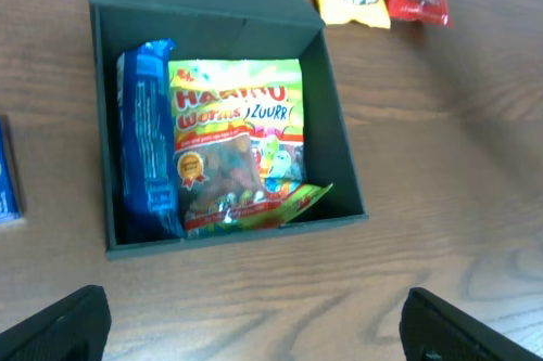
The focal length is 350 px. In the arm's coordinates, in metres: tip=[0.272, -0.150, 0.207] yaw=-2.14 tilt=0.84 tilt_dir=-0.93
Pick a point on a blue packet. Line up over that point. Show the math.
Blue packet: at (147, 138)
Where the gripper would land: (152, 297)
Offset right in the picture ≈ -0.021 m
Offset up in the picture ≈ 0.120 m
Picture right, in the arm's axes = (cos(yaw), sin(yaw)) = (cos(-2.14), sin(-2.14)) = (-0.539, -0.842)
Picture up, in the arm's axes = (-sin(yaw), cos(yaw)) = (0.842, -0.539)
Move = offset right × picture right + offset up × picture up = -0.021 × (-0.539, -0.842) + 0.120 × (0.842, -0.539) = (0.112, -0.047) m
Target = tip + move = (0.272, -0.150) + (0.112, -0.047) = (0.384, -0.197) m
Distance to move = √(0.112² + (-0.047)²) = 0.121 m
Lined up before the move (within 0.02 m)? 0.121 ≥ 0.02, so no
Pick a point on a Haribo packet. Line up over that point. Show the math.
Haribo packet: at (236, 98)
Where the gripper would land: (152, 297)
Offset right in the picture ≈ 0.056 m
Offset up in the picture ≈ 0.181 m
Picture right, in the arm's axes = (cos(yaw), sin(yaw)) = (cos(-2.14), sin(-2.14)) = (-0.539, -0.842)
Picture up, in the arm's axes = (-sin(yaw), cos(yaw)) = (0.842, -0.539)
Move = offset right × picture right + offset up × picture up = 0.056 × (-0.539, -0.842) + 0.181 × (0.842, -0.539) = (0.122, -0.145) m
Target = tip + move = (0.272, -0.150) + (0.122, -0.145) = (0.394, -0.295) m
Distance to move = √(0.122² + (-0.145)²) = 0.189 m
Lined up before the move (within 0.02 m)? 0.189 ≥ 0.02, so no
